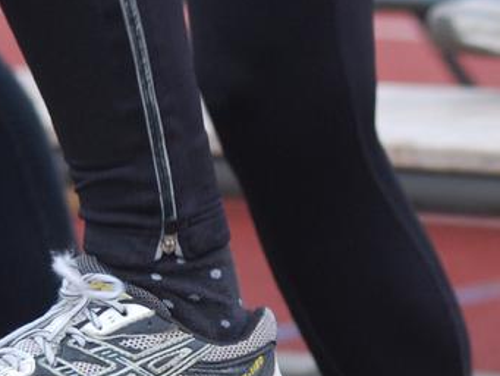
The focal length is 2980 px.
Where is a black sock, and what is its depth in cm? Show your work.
Pixel: (195, 291)
Edge pixels: (112, 266), (248, 315)
Size in pixels = √((248 − 112)² + (315 − 266)²) = 145 px
Physical size ≈ 9.3 cm
Depth = focal length × physical size / size in pixels = 2980 × 9.3 / 145 = 191.1 cm
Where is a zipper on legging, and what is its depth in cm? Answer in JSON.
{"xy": [141, 68], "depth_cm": 183.4}
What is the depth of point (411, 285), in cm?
195.4
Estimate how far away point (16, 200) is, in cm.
217.1
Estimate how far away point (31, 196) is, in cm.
218.0
